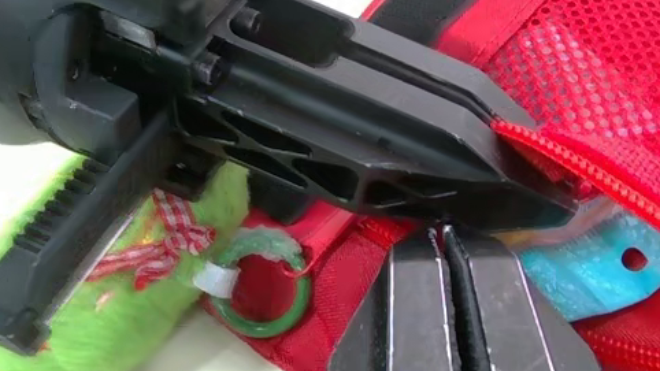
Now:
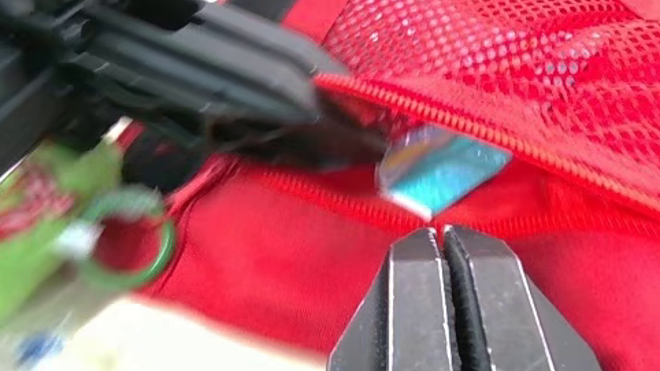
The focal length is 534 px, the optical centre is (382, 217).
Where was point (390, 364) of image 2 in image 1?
on the gripper
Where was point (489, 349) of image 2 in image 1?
on the gripper
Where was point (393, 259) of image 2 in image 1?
on the gripper
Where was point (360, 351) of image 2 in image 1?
on the gripper
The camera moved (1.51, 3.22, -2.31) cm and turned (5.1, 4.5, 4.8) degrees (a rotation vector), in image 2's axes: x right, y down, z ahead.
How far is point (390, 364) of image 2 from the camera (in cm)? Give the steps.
In image 1: it moves with the camera, so can't triangulate
Estimated depth ≈ 6.1 cm
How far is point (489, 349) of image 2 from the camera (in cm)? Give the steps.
In image 1: it moves with the camera, so can't triangulate
Estimated depth ≈ 6.3 cm
